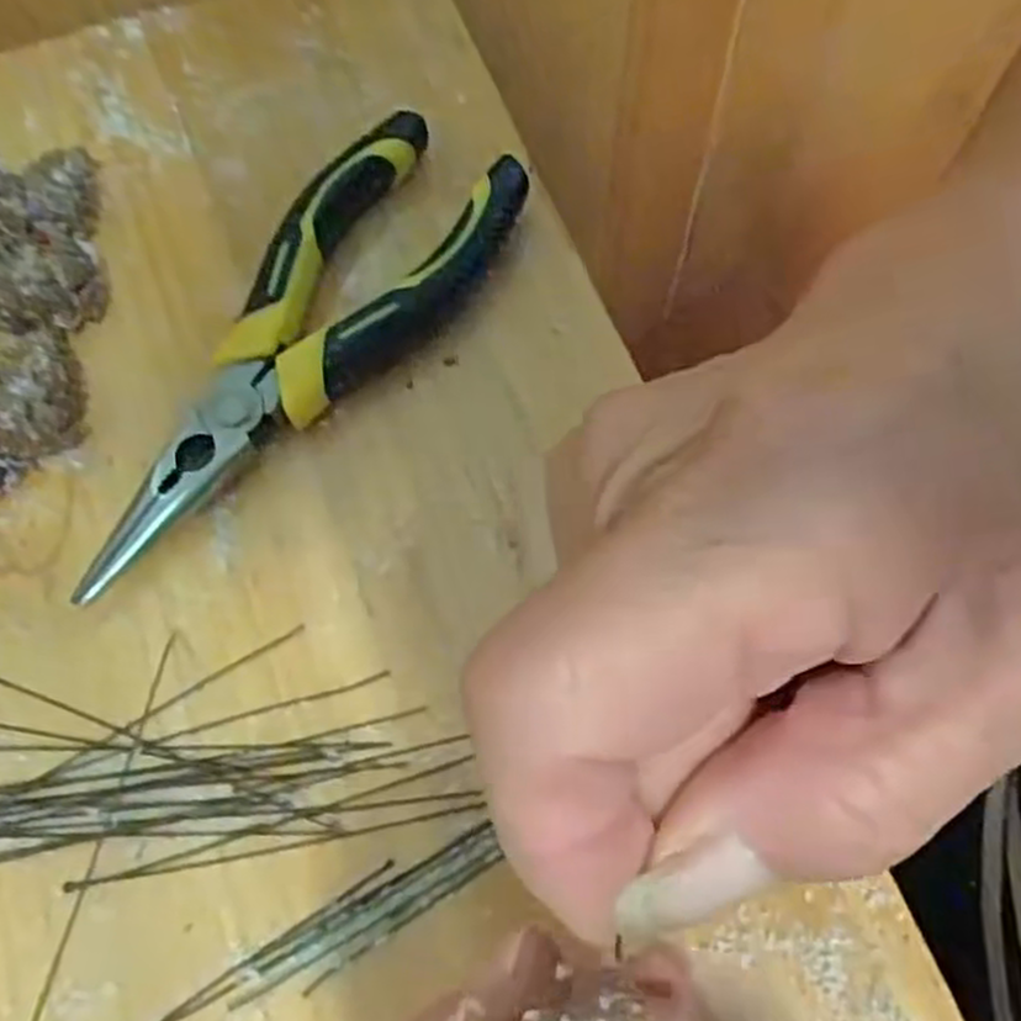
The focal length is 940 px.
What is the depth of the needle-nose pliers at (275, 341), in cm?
25.4
